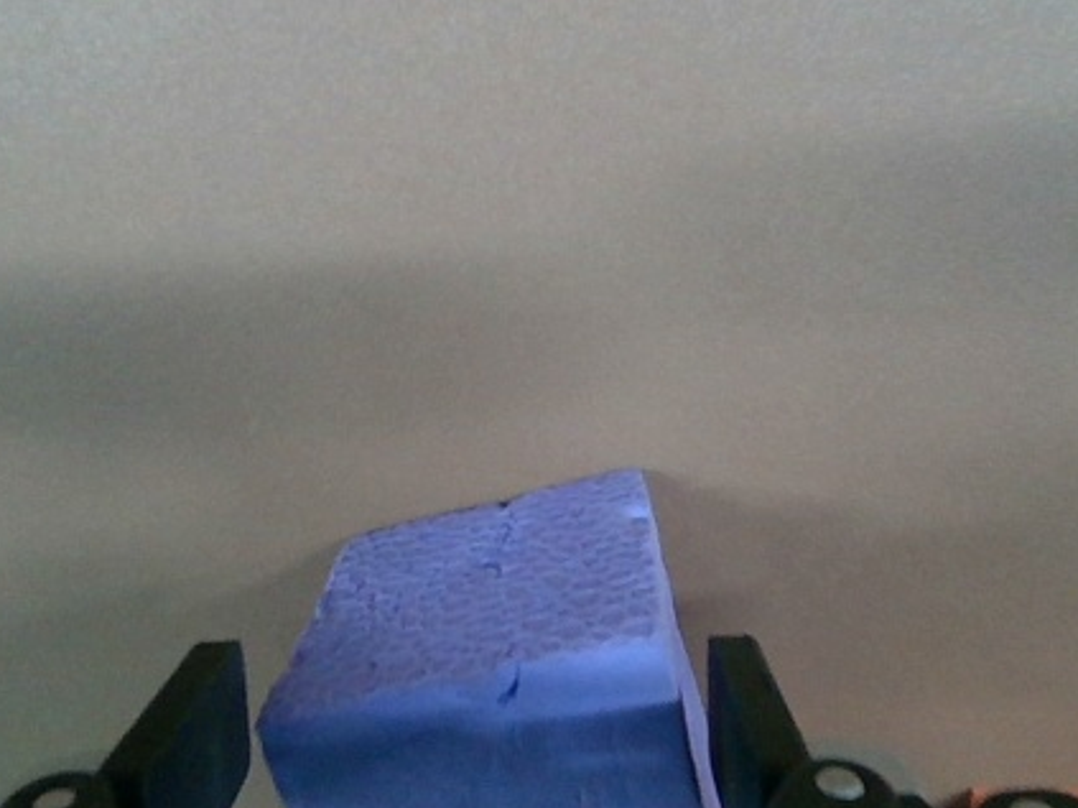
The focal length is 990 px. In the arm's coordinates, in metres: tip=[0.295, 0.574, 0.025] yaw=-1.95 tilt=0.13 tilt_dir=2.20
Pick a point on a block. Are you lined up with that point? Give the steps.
Block: at (482, 725)
Spot straight below the gripper: (478, 666)
Error right in the image: about 0.004 m
Error up in the image: about 0.009 m (measured in the arm's xy plane; from this camera angle, the point appears below the landing spot)
Image right, in the arm's axes = (cos(yaw), sin(yaw)) = (cos(-1.95), sin(-1.95)) = (-0.370, -0.929)
Image up, in the arm's axes = (-sin(yaw), cos(yaw)) = (0.929, -0.370)
Move = error right * image right + error up * image up = 0.004 * (-0.370, -0.929) + 0.009 * (0.929, -0.370) = (0.007, -0.007) m
New position = tip + move = (0.295, 0.574) + (0.007, -0.007) = (0.302, 0.567) m
Length of the move = sqrt(0.007^2 + (-0.007)^2) = 0.010 m
Lined up (within 0.02 m)? 0.010 < 0.02, so yes
